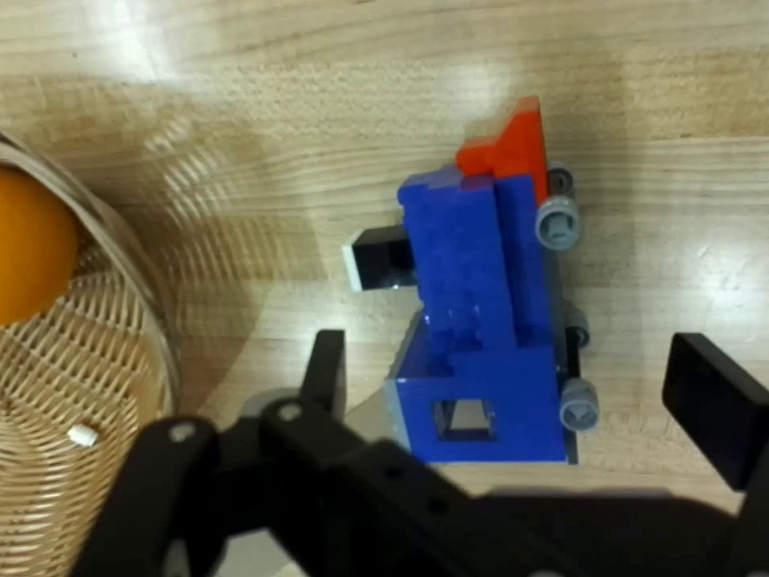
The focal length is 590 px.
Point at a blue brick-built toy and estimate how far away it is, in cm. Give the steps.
Location: (493, 399)
Opposite edges: (466, 143), (497, 460)
Apparent size = sqrt((497 - 466)^2 + (460 - 143)^2) = 319 px
Actual size ≈ 9.6 cm
Depth = focal length * actual size / apparent size = 590 * 9.6 / 319 = 17.8 cm
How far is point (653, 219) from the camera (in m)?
0.20
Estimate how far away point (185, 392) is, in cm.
26.0
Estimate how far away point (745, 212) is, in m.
0.19
